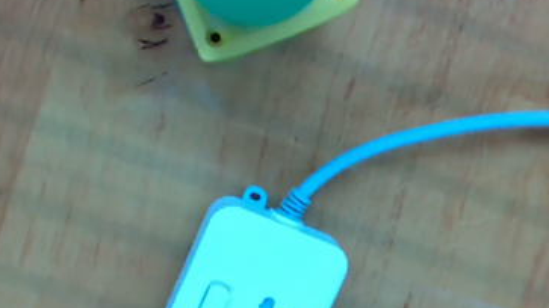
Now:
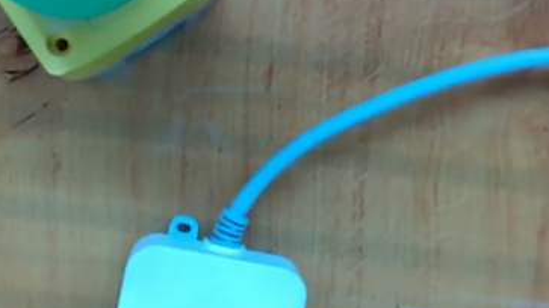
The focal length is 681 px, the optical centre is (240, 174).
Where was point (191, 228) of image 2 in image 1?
[260, 198]
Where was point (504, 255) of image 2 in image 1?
[504, 271]
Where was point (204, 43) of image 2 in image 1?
[304, 49]
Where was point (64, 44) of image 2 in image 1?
[217, 37]
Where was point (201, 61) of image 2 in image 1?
[298, 63]
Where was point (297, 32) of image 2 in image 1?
[380, 56]
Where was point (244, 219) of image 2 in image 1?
[307, 199]
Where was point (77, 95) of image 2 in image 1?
[192, 71]
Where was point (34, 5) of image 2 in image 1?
[213, 6]
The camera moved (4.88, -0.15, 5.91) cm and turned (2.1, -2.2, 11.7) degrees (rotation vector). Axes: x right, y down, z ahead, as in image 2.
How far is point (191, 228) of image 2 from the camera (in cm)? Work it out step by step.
Same point in image 1: (260, 198)
Lens distortion: small
Without the rotation = (260, 198) rotated by (-2.1, 2.2, -11.7) degrees = (293, 216)
Parallax in x = 293 - 191 = 102 px
Pixels from centre = 293 - 240 = 53 px
Depth = (focal length * move right - pixels from centre * move ahead) / parallax = (681 * 4.88 - 53 * 5.91) / 102 = (3323.28 - 313.23) / 102 = 3010.05 / 102 = 29.5 cm
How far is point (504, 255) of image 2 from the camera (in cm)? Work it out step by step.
Same point in image 1: (504, 271)
Lens distortion: small
Without the rotation = (504, 271) rotated by (-2.1, 2.2, -11.7) degrees = (553, 239)
Parallax in x = 553 - 504 = 49 px
Pixels from centre = 553 - 240 = 313 px
Depth = (focal length * move right - pixels from centre * move ahead) / parallax = (681 * 4.88 - 313 * 5.91) / 49 = (3323.28 - 1849.83) / 49 = 1473.45 / 49 = 30.1 cm
